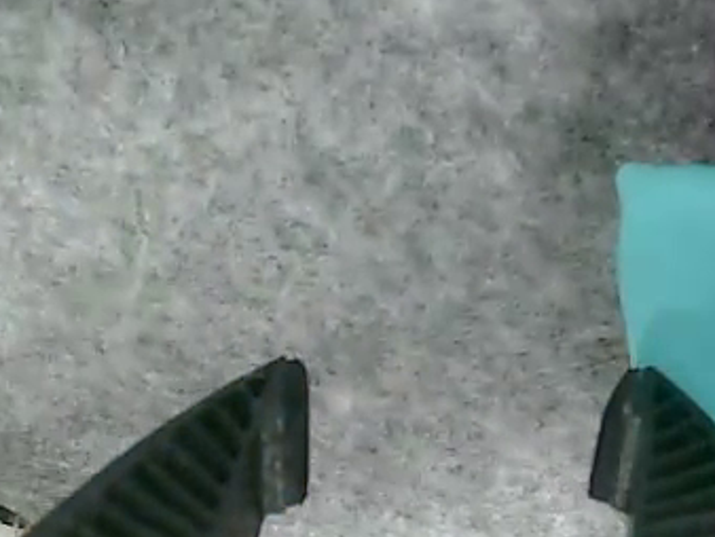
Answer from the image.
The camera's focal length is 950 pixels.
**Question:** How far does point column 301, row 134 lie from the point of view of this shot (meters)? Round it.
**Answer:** 0.16 meters

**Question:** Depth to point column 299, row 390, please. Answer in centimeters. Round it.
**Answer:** 13 centimeters

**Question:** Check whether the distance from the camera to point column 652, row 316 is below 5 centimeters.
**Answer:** no

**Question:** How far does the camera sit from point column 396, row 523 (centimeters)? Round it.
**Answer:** 21 centimeters

